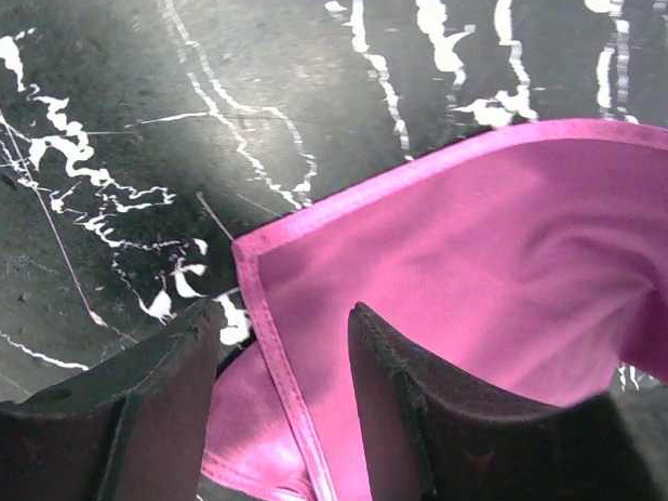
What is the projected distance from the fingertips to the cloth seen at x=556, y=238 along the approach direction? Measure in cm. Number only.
5.2

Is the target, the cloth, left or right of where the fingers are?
right

